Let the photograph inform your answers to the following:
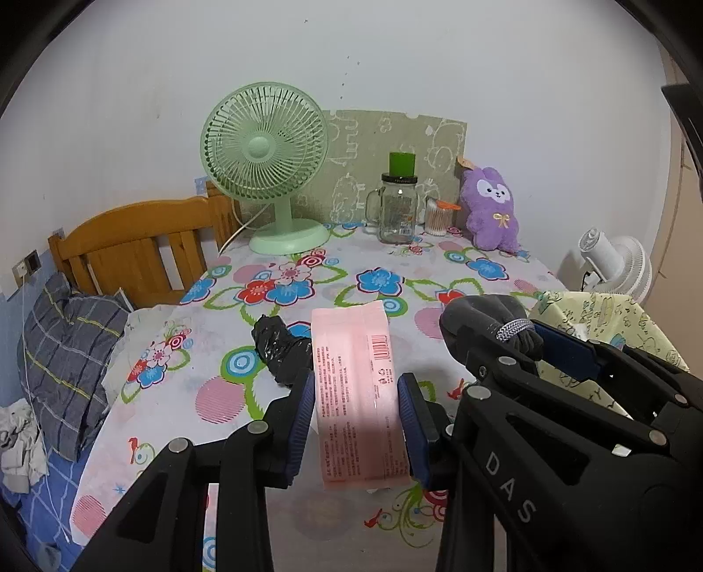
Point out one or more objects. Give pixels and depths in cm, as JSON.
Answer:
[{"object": "pouch", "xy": [487, 316], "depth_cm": 13.2}, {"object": "floral table", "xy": [308, 281], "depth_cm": 42.1}, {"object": "wooden headboard", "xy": [132, 246], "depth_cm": 61.0}, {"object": "pink tissue pack", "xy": [357, 387], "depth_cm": 11.8}, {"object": "crumpled black plastic bag", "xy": [280, 347], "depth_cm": 25.8}]

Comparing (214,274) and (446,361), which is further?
(214,274)

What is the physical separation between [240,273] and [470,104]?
64.6 centimetres

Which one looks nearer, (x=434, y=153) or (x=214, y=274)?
(x=214, y=274)

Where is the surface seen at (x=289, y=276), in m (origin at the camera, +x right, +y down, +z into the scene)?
(-0.107, -0.052, 0.435)

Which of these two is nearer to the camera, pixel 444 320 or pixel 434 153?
pixel 444 320

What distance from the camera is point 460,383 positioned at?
258mm

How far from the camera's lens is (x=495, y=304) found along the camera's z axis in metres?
0.138

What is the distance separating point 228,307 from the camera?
362mm

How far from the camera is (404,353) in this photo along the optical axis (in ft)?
0.964

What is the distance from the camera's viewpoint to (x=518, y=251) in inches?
21.76

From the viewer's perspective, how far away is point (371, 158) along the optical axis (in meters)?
0.567

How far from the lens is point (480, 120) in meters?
0.494

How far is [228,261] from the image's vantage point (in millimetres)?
486

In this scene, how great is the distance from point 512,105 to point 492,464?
783mm

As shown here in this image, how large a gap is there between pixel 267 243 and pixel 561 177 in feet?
2.710

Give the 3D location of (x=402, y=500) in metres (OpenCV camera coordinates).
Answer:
(0.036, 0.145, 0.165)

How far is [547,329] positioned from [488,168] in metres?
0.609
